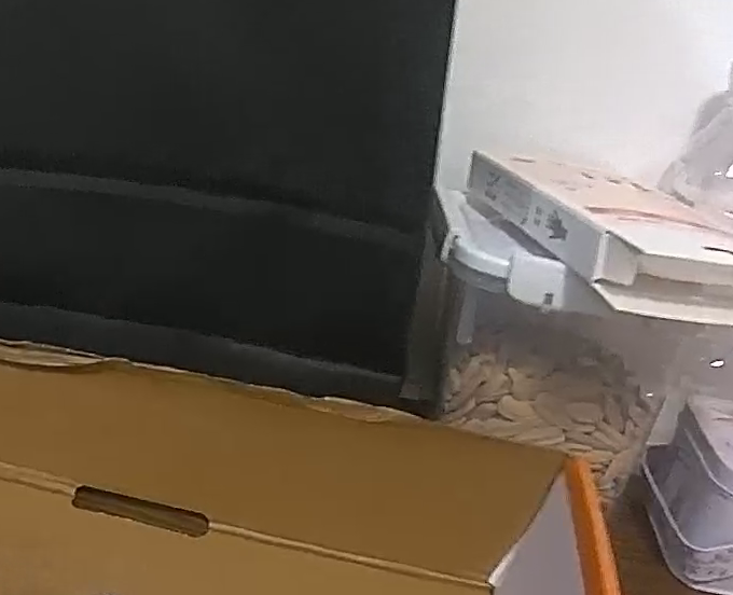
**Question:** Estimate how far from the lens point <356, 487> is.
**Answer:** Roughly 29.5 centimeters.

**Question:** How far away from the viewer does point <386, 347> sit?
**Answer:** Roughly 32.6 centimeters.

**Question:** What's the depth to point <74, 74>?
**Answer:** Roughly 30.3 centimeters.

